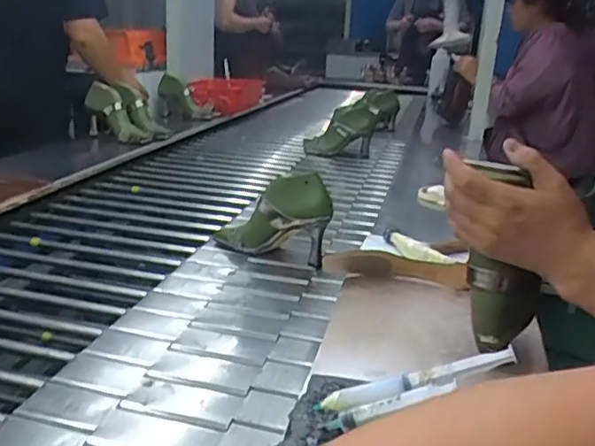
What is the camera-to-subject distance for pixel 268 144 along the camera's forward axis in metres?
2.32

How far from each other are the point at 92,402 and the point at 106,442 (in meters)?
0.07

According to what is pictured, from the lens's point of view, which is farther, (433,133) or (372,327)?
(433,133)

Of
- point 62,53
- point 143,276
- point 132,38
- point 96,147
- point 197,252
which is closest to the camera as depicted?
point 143,276

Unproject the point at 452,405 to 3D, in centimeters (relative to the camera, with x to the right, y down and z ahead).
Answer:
(6.9, 8.2, 27.1)

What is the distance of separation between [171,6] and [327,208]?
6.213ft

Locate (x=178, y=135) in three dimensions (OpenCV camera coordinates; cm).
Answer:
(-37.6, -27.5, 190.0)

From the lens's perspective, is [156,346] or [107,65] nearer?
[156,346]

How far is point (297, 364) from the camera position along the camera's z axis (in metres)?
0.76

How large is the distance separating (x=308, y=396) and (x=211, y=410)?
16.5 cm

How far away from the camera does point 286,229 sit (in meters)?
1.03

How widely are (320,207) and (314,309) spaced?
20.9cm

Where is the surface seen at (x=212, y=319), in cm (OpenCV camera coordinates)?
(-12.1, 13.7, 85.2)

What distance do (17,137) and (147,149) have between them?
58.9 centimetres

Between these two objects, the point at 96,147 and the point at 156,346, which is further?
the point at 96,147

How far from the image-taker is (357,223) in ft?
4.32

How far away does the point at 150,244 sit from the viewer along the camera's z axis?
3.652 ft

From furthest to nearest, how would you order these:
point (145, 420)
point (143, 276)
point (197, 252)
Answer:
point (197, 252)
point (143, 276)
point (145, 420)

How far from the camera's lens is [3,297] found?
2.902 feet

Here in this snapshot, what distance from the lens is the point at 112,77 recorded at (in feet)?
6.58

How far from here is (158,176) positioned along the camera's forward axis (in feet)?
5.33

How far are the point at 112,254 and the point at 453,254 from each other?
58.2 centimetres

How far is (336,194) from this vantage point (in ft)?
6.16
